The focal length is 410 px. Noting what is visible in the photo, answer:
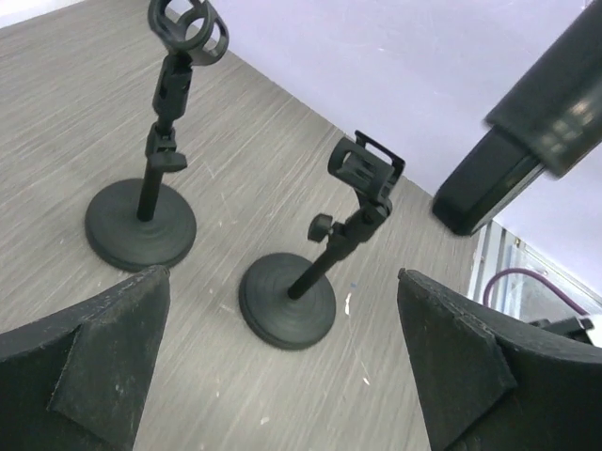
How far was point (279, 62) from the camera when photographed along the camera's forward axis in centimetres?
68.1

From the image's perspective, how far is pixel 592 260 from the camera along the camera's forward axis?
0.680 metres

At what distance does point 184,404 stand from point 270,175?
12.03 inches

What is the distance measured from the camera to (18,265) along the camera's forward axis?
0.357 meters

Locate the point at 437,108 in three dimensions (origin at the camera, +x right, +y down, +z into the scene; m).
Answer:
(0.208, -0.178, 0.624)

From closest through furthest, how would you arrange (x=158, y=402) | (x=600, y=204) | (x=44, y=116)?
(x=158, y=402) → (x=44, y=116) → (x=600, y=204)

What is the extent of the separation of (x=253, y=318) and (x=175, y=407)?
109mm

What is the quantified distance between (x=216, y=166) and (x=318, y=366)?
273mm

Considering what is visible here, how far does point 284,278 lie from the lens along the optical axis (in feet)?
1.467

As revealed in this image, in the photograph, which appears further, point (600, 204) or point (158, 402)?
point (600, 204)

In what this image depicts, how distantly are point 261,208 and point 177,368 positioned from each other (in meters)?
0.220

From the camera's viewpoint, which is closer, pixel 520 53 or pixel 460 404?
pixel 460 404

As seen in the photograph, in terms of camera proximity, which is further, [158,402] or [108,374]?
[158,402]

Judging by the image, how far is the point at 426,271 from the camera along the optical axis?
0.577 m

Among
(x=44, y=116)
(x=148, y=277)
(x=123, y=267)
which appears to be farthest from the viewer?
(x=44, y=116)

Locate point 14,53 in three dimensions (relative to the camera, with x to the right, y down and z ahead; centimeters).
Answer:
(-35.0, -21.1, 48.2)

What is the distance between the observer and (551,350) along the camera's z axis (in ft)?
0.239

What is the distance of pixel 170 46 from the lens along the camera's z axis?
9.56 inches

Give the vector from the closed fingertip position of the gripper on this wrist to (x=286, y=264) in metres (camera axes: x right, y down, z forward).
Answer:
(-0.010, 0.025, 0.311)

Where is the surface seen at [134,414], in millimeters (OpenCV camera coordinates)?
(-48, 54, 114)

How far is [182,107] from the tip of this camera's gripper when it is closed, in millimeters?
199

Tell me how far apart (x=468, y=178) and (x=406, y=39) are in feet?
1.690

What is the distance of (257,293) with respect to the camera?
426 millimetres

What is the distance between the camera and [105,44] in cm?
55.4

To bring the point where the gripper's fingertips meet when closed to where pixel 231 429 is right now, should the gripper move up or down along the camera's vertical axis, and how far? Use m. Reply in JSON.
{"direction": "down", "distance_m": 0.164}

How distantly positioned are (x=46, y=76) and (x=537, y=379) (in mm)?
581

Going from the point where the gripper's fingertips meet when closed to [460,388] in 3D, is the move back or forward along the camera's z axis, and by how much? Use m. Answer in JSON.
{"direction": "back", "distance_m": 0.052}
